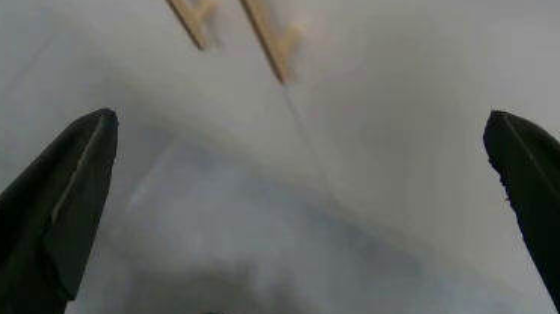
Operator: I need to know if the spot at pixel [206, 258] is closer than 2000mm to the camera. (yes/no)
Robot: Yes
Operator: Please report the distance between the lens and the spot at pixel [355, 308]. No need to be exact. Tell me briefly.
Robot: The spot at pixel [355, 308] is at a depth of 832mm.
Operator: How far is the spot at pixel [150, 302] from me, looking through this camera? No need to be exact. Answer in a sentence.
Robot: Relative to the camera, the spot at pixel [150, 302] sits at a depth of 952mm.
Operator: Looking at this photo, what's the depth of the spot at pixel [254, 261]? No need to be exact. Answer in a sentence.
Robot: From where the picture was taken, the spot at pixel [254, 261] is about 915mm away.
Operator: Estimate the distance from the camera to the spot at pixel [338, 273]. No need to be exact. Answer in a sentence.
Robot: The spot at pixel [338, 273] has a depth from the camera of 860mm.
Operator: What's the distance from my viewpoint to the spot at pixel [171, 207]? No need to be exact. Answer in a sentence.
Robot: The distance between the lens and the spot at pixel [171, 207] is 1008mm.
